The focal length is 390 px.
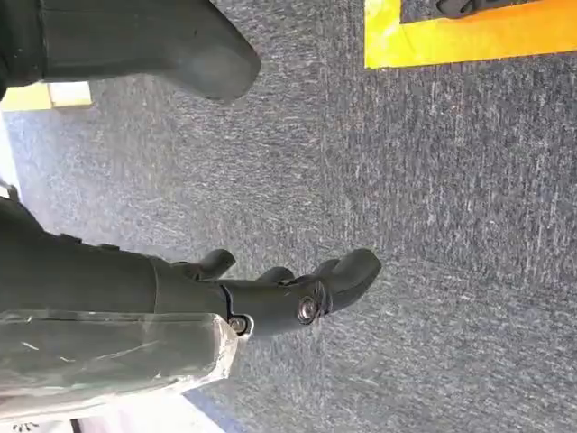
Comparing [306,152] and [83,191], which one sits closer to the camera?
[306,152]

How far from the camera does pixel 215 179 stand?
0.991 metres

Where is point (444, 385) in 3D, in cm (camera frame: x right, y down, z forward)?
(27.7, 30.1, 70.2)

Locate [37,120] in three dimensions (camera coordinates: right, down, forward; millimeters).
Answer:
(-1185, -454, 1774)

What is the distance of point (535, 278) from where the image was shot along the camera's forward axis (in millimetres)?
559

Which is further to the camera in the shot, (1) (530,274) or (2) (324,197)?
(2) (324,197)

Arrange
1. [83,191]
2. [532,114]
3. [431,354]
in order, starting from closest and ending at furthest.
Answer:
[532,114]
[431,354]
[83,191]

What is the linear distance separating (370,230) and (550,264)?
0.274 meters

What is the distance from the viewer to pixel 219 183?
984mm

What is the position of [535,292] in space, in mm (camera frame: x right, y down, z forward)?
(349, 108, 563)

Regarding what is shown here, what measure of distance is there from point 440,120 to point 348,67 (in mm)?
184

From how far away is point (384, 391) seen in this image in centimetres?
79.7

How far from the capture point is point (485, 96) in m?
0.540

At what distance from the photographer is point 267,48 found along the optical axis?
2.529 feet

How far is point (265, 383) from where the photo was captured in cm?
106.8

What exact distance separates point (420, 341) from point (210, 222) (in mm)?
605

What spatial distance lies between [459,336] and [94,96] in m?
1.326

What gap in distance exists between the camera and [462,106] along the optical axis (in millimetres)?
562

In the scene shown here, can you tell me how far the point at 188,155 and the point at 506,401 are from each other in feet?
2.854

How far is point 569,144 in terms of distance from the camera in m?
0.494

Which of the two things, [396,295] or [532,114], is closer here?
[532,114]

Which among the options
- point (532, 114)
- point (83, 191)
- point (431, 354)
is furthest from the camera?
point (83, 191)

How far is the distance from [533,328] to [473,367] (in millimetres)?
126
